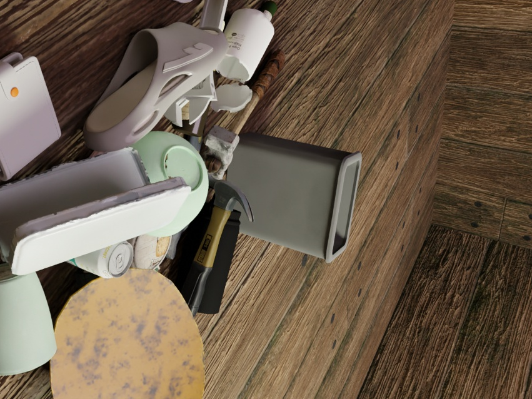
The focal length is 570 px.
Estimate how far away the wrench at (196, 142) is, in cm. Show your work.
Edges: (196, 121), (175, 257)
Physical size across the view ≈ 22.5 cm
Size in pixels = √((196 − 175)² + (257 − 121)²) = 138 px
Distance from the camera = focal length × physical size ÷ size in pixels = 570 × 22.5 ÷ 138 = 92.9 cm
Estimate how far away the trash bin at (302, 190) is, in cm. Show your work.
Edges: (226, 178), (355, 202)
Physical size across the view ≈ 24.1 cm
Size in pixels = √((355 − 226)² + (202 − 178)²) = 131 px
Distance from the camera = focal length × physical size ÷ size in pixels = 570 × 24.1 ÷ 131 = 104.9 cm
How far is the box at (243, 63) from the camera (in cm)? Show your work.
Edges: (269, 0), (229, 111)
Physical size across the view ≈ 19.2 cm
Size in pixels = √((269 − 229)² + (111 − 0)²) = 118 px
Distance from the camera = focal length × physical size ÷ size in pixels = 570 × 19.2 ÷ 118 = 92.7 cm
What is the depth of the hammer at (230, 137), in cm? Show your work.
Edges: (279, 49), (209, 174)
Physical size across the view ≈ 25.7 cm
Size in pixels = √((279 − 209)² + (174 − 49)²) = 143 px
Distance from the camera = focal length × physical size ÷ size in pixels = 570 × 25.7 ÷ 143 = 102.4 cm
